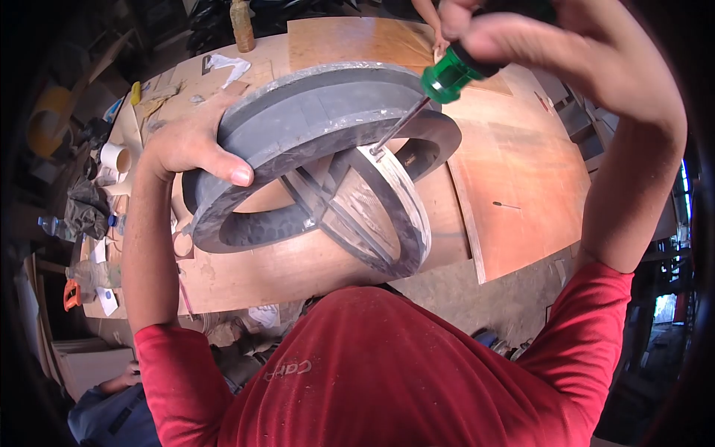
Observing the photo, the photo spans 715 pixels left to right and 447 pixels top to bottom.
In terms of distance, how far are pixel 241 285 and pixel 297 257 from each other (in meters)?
0.19

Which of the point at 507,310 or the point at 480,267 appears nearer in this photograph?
the point at 480,267

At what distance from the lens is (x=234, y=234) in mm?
414

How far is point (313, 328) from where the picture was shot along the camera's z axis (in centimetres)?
30.5

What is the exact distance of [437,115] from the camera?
0.691 ft

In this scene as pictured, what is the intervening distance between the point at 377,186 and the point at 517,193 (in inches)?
30.68

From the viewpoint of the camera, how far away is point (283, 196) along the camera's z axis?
0.70 meters

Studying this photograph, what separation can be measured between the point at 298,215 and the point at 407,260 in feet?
1.18

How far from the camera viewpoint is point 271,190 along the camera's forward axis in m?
0.66

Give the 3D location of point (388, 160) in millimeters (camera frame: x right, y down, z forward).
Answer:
(31, -75, 232)

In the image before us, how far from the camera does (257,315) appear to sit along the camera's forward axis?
4.249 feet

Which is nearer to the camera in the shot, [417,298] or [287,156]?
[287,156]

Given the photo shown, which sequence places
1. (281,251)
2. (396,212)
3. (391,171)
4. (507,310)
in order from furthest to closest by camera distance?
1. (507,310)
2. (281,251)
3. (396,212)
4. (391,171)

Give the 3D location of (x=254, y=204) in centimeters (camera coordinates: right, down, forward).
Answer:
(-31.2, -8.2, 63.8)

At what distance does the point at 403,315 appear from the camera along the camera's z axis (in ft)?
1.02

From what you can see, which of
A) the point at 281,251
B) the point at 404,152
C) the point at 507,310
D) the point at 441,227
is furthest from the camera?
the point at 507,310

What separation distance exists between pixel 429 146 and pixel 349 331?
356 mm

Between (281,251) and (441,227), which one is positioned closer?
(281,251)

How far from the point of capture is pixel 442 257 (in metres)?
0.70

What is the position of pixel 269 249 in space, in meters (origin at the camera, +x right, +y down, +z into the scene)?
(-0.254, 0.050, 0.622)

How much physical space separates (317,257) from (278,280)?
13.0 centimetres

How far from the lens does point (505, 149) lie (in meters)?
0.76

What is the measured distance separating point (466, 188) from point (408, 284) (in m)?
0.93
